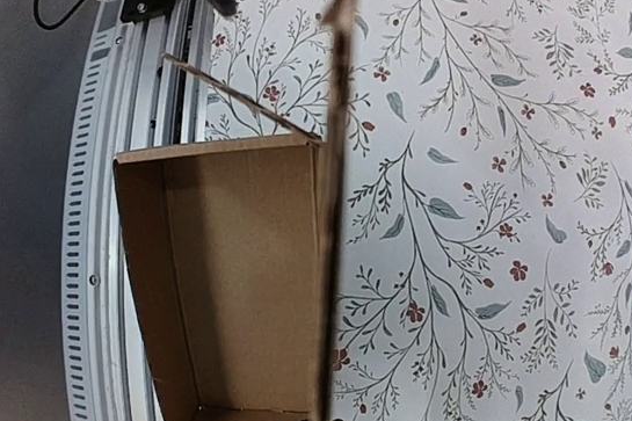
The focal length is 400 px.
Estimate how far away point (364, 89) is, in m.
0.34
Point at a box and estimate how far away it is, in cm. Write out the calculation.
Pixel: (219, 229)
Opposite edges: (138, 313), (316, 296)
Span in pixels = sqrt((316 - 138)^2 + (313 - 296)^2) = 179 px
Actual span ≈ 10.0 cm
Depth = focal length * actual span / span in pixels = 400 * 10.0 / 179 = 22.3 cm
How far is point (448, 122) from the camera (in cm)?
32.7
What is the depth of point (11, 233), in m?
0.39
